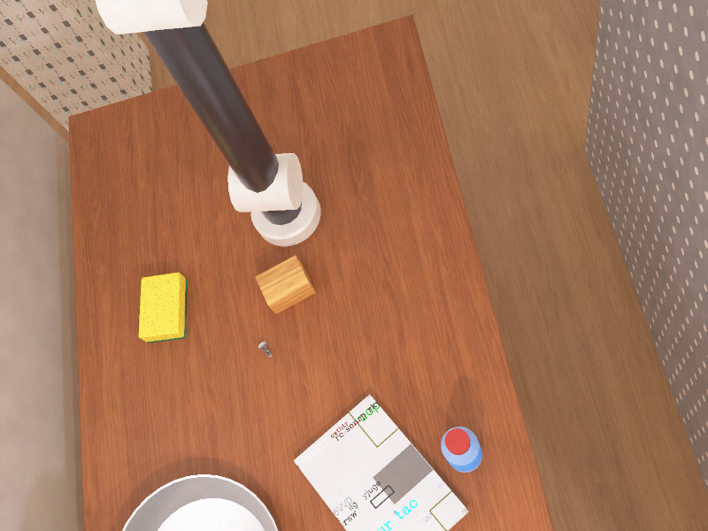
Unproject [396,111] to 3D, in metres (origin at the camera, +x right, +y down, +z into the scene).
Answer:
(0.069, -0.249, 1.268)

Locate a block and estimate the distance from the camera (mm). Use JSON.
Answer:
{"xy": [285, 284], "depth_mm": 1151}

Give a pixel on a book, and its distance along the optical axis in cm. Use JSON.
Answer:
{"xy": [378, 476], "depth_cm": 104.0}

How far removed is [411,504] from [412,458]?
57mm

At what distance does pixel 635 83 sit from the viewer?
1.32m

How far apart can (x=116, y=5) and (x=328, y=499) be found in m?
0.66

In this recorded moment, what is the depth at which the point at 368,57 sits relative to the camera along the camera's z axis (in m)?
1.32

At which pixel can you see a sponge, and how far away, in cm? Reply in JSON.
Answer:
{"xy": [163, 308], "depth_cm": 118.9}

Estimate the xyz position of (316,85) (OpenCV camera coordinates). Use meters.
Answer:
(-0.063, -0.303, 1.321)

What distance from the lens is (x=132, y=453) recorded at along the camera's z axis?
114.5cm

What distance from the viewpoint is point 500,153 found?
76.00 inches

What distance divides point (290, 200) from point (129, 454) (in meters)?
0.44

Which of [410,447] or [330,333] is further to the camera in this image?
[330,333]

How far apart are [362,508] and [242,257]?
0.43m

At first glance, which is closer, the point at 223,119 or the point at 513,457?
the point at 223,119

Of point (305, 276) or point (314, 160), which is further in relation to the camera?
point (314, 160)

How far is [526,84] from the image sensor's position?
1988mm

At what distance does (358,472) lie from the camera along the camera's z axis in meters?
1.05

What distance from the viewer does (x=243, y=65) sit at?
1.37 metres

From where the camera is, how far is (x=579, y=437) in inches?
64.71

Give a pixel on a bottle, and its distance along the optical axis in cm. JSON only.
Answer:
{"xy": [461, 449], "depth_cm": 94.2}
